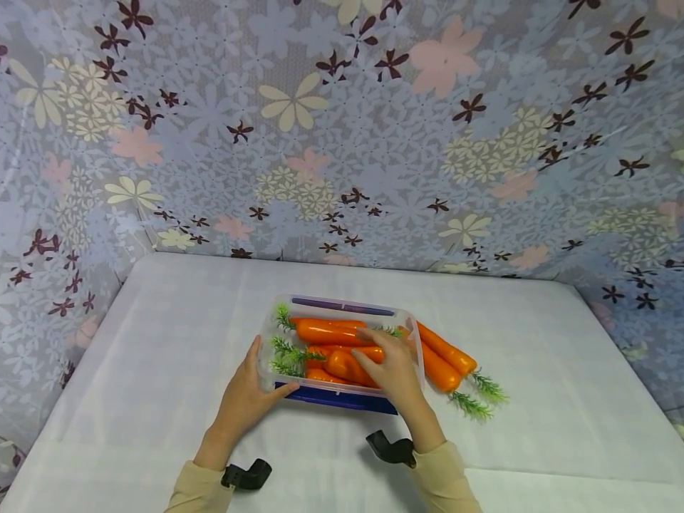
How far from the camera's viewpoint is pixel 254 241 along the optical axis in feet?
2.415

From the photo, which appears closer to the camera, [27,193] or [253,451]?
[27,193]

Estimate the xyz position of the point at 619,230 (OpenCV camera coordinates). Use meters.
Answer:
(0.508, -0.054, 0.704)

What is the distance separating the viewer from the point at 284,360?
0.549m

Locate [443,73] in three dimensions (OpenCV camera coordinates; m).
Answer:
(0.124, -0.251, 0.443)

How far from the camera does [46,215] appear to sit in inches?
16.21

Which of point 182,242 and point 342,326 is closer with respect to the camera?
point 342,326

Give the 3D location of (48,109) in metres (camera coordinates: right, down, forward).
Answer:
(-0.377, -0.211, 0.401)

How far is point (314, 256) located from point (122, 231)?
0.412m

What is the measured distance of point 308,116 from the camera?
47.4 centimetres

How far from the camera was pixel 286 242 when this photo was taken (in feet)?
2.438

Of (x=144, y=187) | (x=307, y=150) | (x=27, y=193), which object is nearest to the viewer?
(x=27, y=193)

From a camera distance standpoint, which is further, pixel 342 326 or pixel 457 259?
pixel 457 259

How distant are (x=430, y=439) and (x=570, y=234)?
536mm

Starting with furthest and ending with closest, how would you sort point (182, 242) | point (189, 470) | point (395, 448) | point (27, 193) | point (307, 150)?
point (182, 242), point (307, 150), point (395, 448), point (189, 470), point (27, 193)

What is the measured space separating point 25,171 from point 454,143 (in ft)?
1.869

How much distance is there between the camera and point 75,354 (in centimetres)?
55.8

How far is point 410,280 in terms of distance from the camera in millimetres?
820

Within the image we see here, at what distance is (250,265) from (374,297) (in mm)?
292

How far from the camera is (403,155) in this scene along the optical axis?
0.529 metres

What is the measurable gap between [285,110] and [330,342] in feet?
1.329

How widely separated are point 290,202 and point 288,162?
0.330ft

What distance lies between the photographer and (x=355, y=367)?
0.551 metres
